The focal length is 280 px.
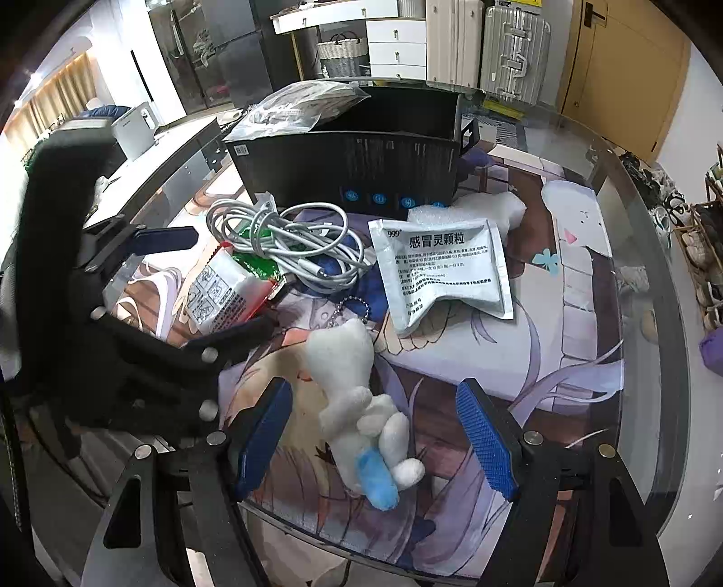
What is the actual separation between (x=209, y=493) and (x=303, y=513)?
3.59 inches

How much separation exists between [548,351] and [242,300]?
0.628 ft

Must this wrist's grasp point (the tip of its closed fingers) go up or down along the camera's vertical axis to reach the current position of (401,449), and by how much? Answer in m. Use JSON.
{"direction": "down", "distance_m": 0.022}

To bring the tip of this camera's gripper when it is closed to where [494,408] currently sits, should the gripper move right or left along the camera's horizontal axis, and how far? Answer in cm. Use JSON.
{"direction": "right", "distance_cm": 4.3}

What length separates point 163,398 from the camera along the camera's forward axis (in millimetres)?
85

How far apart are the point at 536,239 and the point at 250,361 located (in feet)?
0.749

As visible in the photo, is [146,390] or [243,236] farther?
[243,236]

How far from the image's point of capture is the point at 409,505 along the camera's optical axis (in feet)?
0.382

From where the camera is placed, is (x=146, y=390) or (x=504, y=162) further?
(x=504, y=162)

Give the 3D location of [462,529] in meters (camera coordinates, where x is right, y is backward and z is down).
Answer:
(0.046, -0.107, 0.114)

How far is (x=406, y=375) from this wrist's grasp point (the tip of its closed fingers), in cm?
2.7

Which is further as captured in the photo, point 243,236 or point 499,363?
point 243,236

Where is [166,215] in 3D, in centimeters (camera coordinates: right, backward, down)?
(-25.7, -25.4, -12.0)

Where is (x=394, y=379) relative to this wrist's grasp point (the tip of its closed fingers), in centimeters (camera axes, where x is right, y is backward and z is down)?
(1.0, -2.1, 0.0)

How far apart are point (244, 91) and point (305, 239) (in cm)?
234.7

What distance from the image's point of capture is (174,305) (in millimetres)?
184

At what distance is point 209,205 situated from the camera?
242mm

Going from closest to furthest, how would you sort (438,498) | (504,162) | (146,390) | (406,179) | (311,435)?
(146,390) < (438,498) < (311,435) < (406,179) < (504,162)

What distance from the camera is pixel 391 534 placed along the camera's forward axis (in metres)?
0.109

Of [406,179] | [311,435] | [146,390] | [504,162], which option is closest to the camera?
[146,390]

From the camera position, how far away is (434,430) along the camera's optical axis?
135 millimetres

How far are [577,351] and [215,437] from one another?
200 mm

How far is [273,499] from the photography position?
12.0cm

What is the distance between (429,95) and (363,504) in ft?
1.026

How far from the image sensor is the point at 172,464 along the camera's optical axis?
2.34 inches

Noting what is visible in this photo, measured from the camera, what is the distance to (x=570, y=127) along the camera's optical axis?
1.077 ft

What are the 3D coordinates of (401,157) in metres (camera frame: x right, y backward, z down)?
(0.017, -0.157, -0.098)
